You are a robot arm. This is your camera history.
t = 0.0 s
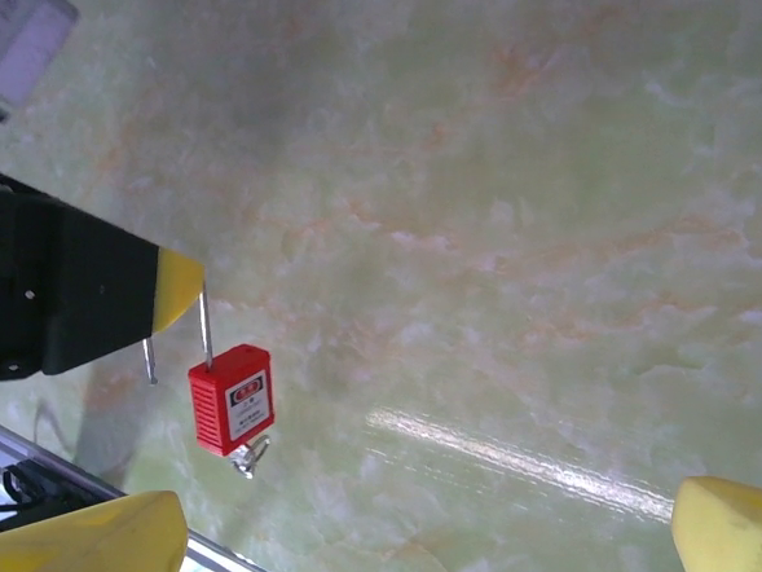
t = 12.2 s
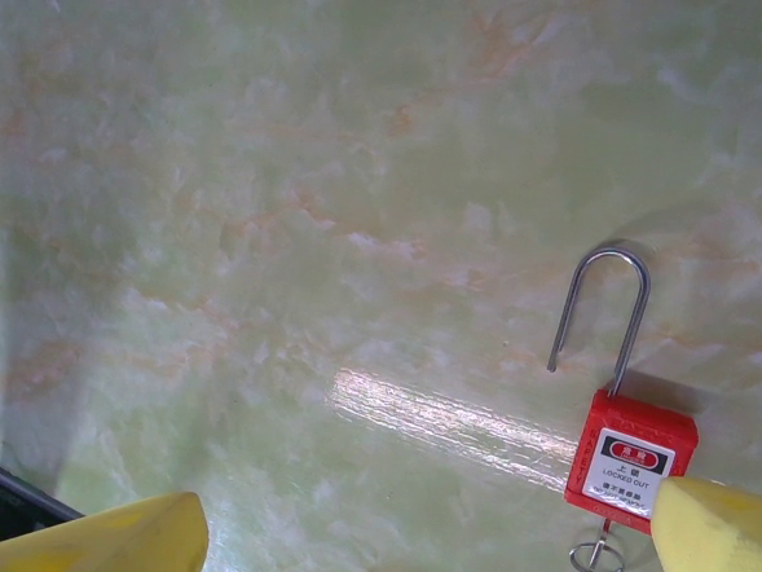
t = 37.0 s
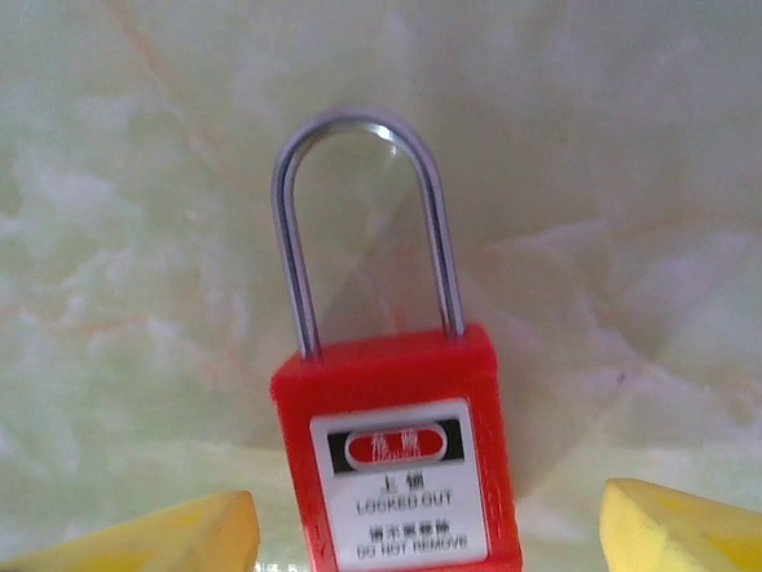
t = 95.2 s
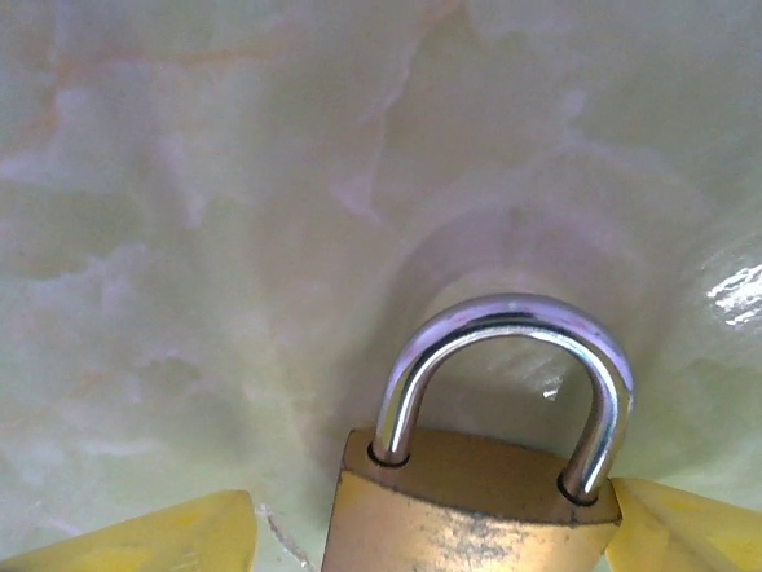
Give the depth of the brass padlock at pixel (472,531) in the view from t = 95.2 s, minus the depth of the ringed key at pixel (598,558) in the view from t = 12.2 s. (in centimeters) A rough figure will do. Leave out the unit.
-15
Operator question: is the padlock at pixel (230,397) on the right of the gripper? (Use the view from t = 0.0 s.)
no
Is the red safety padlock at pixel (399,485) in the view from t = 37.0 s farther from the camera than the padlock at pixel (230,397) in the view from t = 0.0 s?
no
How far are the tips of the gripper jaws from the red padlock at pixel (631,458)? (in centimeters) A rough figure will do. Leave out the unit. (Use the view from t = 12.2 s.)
13
